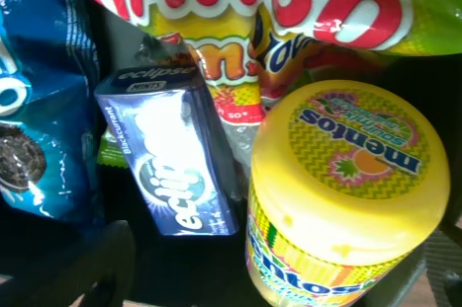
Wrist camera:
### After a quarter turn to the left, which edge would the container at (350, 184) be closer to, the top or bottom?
Top

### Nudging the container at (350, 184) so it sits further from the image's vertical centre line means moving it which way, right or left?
Right

